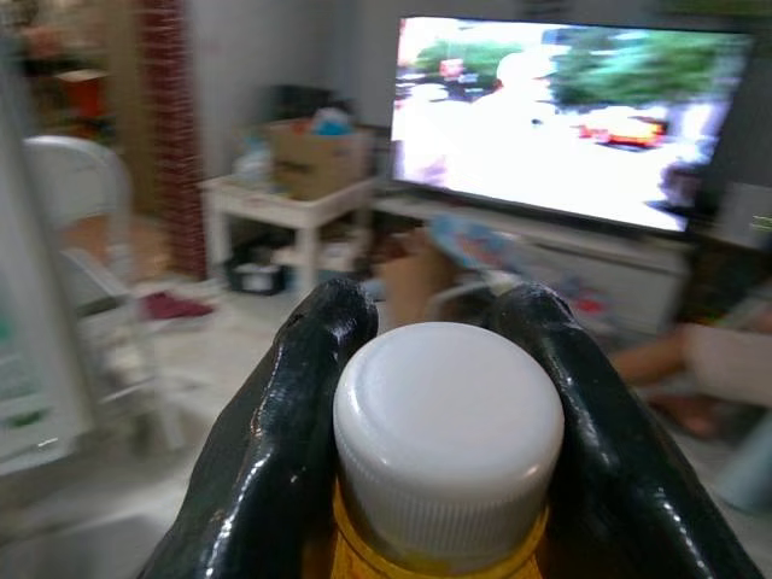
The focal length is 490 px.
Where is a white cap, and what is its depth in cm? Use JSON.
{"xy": [449, 415], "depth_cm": 6.0}
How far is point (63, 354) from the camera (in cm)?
76.6
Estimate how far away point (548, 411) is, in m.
0.062
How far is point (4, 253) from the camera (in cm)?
64.2
